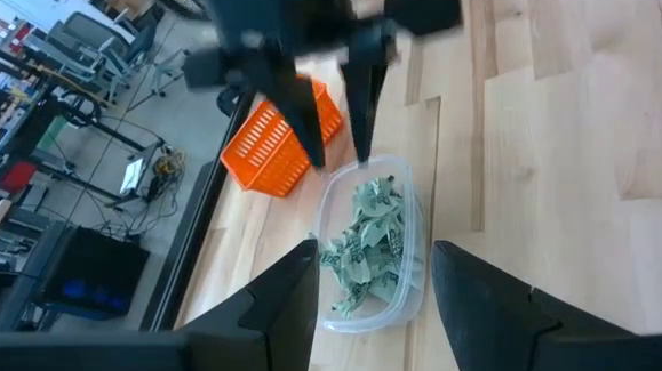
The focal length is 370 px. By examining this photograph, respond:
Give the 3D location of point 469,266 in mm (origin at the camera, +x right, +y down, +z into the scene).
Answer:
(32, 19, 85)

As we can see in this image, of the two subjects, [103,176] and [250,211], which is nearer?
[250,211]

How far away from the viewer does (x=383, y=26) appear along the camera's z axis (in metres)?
0.22

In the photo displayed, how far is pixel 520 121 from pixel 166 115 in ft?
14.10

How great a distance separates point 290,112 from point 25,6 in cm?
472.8

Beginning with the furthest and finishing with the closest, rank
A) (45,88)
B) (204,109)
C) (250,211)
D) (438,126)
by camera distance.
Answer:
(204,109) → (45,88) → (250,211) → (438,126)

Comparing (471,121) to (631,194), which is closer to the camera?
(631,194)

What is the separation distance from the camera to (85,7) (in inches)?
156.59

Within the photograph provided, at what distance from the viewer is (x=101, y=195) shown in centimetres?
365.7

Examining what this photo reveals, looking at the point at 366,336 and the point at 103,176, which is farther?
the point at 103,176

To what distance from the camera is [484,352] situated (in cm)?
7.4

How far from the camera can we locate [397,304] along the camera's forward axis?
24.8 cm

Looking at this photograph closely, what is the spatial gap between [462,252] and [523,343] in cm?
3.5

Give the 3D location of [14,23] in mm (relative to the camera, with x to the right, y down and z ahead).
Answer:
(-2926, -1500, 3530)

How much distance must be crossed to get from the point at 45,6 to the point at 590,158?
4.88 m

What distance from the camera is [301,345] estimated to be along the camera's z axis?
3.20 inches

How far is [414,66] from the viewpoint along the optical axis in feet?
1.38

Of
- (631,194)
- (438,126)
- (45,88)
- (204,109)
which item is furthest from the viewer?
(204,109)

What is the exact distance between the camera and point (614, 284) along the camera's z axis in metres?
0.21

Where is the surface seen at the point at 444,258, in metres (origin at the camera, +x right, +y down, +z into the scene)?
(0.029, 0.019, 0.094)

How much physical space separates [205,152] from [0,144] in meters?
1.32

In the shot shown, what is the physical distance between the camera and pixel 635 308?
0.20 m

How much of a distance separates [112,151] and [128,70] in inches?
37.86
